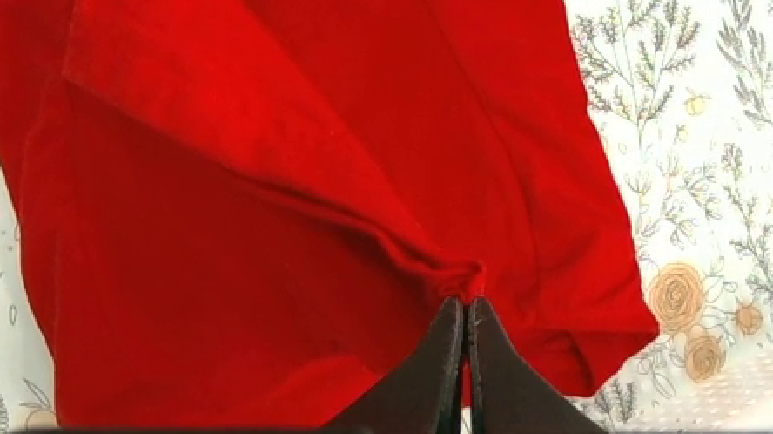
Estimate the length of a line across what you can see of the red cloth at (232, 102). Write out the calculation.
Physical span ≈ 24.4 cm
Opposite edges: (3, 167), (563, 9)
Span in pixels = √((563 - 3)² + (167 - 9)²) = 582 px
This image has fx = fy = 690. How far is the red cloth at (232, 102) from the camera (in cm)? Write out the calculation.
Distance from the camera = focal length × physical span / span in pixels = 690 × 24.4 / 582 = 28.9 cm
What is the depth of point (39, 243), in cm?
24.1
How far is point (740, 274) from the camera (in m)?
0.396
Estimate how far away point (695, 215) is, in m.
0.381
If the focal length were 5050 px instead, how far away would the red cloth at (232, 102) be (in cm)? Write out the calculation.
Distance from the camera = focal length × physical span / span in pixels = 5050 × 24.4 / 582 = 211.7 cm
